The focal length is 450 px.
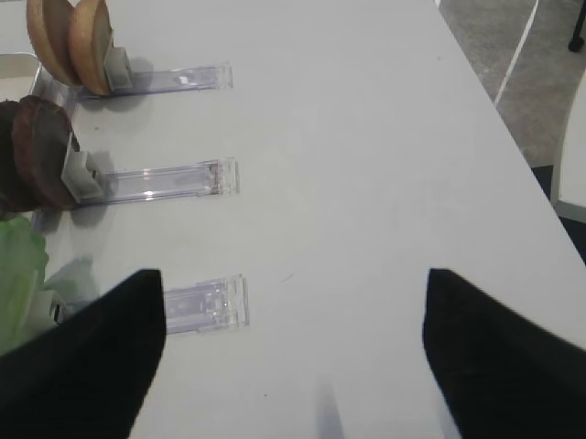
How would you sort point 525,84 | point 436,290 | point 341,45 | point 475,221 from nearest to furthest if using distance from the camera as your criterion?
1. point 436,290
2. point 475,221
3. point 341,45
4. point 525,84

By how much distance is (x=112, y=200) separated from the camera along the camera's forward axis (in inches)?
14.05

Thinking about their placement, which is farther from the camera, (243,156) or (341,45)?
(341,45)

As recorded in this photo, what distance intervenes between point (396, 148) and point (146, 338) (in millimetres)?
338

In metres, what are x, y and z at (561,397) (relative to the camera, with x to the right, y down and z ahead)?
(0.038, 0.028, 0.065)

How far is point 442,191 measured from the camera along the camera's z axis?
14.91 inches

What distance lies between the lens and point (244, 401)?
272mm

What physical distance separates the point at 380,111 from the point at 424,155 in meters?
0.068

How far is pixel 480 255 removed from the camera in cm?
34.1

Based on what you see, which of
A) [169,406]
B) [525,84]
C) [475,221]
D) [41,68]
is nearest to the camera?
[169,406]

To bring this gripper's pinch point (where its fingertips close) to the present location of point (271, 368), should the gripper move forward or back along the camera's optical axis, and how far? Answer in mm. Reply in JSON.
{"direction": "forward", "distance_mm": 160}

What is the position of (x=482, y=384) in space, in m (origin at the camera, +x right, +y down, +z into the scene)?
(0.038, 0.036, 0.091)

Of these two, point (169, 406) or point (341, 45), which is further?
point (341, 45)

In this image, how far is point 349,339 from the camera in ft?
0.969

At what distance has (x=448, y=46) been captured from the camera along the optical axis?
506 mm

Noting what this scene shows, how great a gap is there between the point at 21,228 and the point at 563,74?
1840 millimetres

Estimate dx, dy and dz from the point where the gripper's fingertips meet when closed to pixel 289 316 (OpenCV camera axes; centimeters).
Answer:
(-0.3, 5.0, 18.0)

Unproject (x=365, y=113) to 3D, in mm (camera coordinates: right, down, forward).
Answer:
(68, -90, 435)

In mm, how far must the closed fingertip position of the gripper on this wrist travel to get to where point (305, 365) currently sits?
180

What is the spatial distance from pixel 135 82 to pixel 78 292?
0.232m

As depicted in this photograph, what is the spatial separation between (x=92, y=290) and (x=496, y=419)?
288 millimetres

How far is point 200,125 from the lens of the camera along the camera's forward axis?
41.9 cm

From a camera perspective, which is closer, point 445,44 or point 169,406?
point 169,406

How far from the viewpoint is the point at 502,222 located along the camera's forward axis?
0.361 m

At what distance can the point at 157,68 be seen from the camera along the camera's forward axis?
470 millimetres

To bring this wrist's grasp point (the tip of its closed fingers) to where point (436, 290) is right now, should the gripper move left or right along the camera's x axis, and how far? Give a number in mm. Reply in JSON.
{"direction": "right", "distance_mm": 36}

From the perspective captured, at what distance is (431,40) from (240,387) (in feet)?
1.398
